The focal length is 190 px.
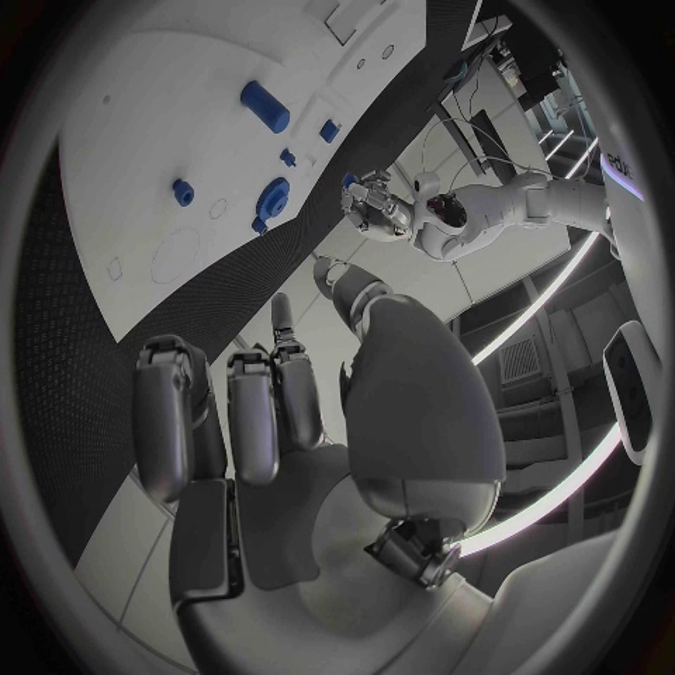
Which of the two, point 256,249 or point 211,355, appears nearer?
point 256,249

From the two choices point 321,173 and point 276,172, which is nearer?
point 276,172

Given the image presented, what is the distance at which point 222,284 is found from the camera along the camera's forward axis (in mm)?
338

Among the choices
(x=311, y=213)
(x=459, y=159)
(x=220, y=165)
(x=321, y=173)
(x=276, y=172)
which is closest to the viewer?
(x=220, y=165)

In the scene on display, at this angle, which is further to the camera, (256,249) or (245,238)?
(256,249)

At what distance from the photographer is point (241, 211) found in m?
0.216

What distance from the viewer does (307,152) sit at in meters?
0.236

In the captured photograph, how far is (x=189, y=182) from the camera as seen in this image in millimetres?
111

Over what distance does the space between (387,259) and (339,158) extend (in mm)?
1175

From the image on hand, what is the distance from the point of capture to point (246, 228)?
26.1cm

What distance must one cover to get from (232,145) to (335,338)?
1.370 metres

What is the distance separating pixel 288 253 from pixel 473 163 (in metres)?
0.912

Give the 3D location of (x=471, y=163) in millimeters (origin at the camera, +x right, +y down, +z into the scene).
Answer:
(655, -651, 593)

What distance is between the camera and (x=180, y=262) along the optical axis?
0.170 metres

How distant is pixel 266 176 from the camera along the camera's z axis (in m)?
0.205

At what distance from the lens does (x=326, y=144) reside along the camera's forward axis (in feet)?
0.832

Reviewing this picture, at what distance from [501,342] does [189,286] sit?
87.05 inches

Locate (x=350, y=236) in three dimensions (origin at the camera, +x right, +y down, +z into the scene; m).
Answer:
(0.165, -0.686, 1.524)

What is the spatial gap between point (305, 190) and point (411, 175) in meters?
1.250

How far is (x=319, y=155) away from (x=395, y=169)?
128.4 centimetres

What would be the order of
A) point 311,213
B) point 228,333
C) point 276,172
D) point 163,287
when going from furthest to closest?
1. point 228,333
2. point 311,213
3. point 276,172
4. point 163,287

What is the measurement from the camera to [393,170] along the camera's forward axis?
1178mm

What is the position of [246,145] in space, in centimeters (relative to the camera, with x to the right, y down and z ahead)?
(-8.2, -14.9, 13.6)
